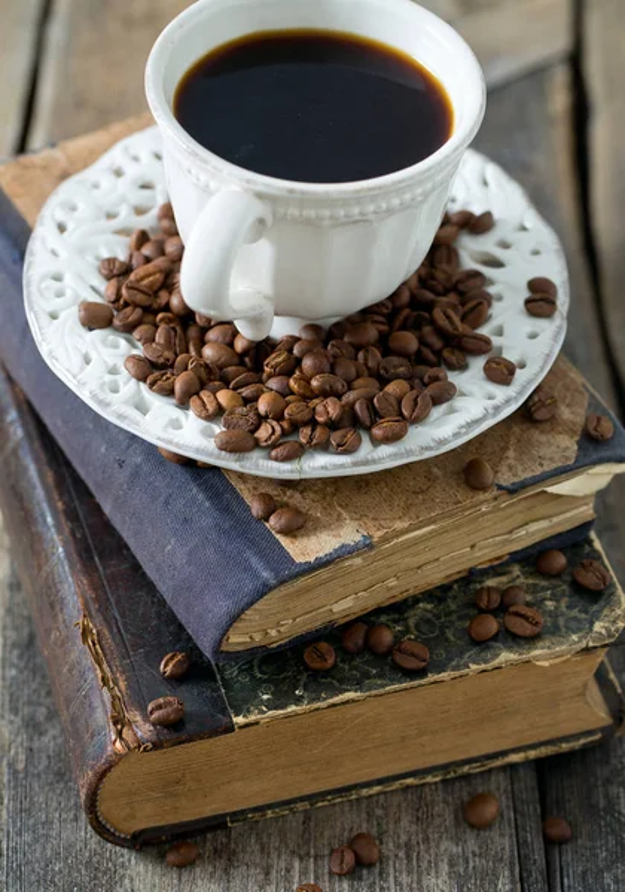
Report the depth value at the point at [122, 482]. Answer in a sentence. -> The depth is 54.4 cm.
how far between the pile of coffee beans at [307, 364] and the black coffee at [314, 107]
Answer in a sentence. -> They're about 7.1 cm apart.
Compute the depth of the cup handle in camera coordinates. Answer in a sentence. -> It's about 48.6 cm away.
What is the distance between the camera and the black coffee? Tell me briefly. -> Roughly 52.2 cm from the viewpoint.
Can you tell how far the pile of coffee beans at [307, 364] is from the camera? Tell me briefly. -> 52.9 cm, roughly.
